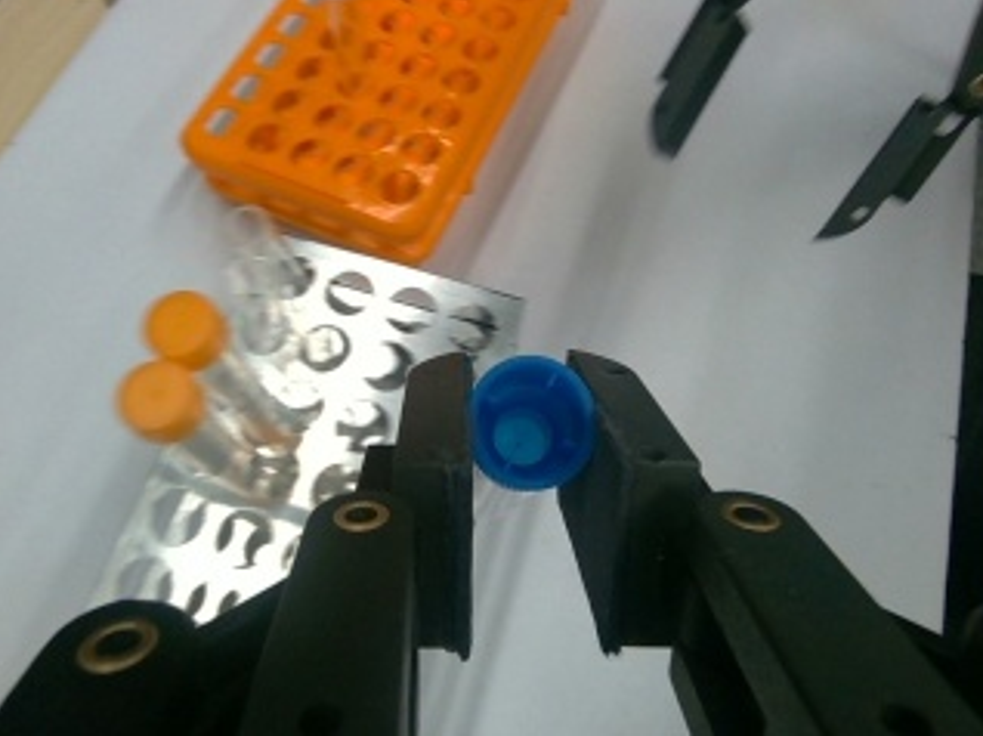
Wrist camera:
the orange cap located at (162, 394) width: 2.1 cm
